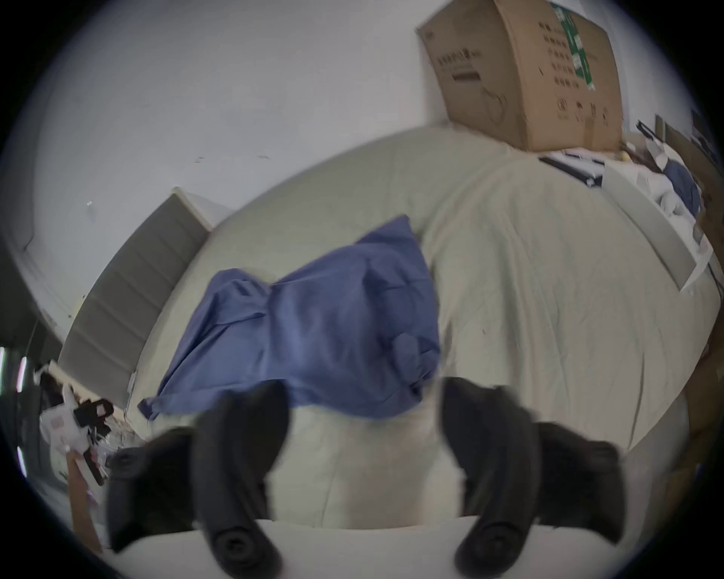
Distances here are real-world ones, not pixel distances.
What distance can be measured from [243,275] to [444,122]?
1.015m

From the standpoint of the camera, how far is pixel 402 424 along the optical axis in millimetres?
172

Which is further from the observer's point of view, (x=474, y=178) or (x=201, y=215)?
(x=201, y=215)

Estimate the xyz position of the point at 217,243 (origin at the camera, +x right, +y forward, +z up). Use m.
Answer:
(-0.632, 0.794, 0.203)

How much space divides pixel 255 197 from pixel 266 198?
24.1 cm

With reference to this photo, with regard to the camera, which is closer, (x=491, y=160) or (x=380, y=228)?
(x=380, y=228)

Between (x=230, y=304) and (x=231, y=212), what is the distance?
1.017m

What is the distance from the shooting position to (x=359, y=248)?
0.309 meters

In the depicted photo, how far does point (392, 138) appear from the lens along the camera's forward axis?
757 mm

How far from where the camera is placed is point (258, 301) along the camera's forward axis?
325 mm

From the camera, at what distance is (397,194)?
1.378 ft

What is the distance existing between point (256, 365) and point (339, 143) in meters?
0.999

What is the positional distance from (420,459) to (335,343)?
0.146 m

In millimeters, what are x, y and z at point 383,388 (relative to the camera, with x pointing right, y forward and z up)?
(21, 192, -94)

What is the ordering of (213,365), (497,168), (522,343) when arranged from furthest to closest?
(497,168) > (213,365) > (522,343)

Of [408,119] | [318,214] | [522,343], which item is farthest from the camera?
[408,119]

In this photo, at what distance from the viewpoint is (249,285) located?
13.90 inches

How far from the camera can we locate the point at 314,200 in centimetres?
57.5

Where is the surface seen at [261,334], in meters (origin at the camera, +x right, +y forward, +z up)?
(-0.154, 0.305, -0.069)

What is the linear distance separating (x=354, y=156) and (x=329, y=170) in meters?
0.122

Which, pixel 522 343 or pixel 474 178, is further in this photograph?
pixel 474 178

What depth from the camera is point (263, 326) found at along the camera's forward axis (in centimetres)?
31.5

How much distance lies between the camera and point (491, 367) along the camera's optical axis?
0.563ft
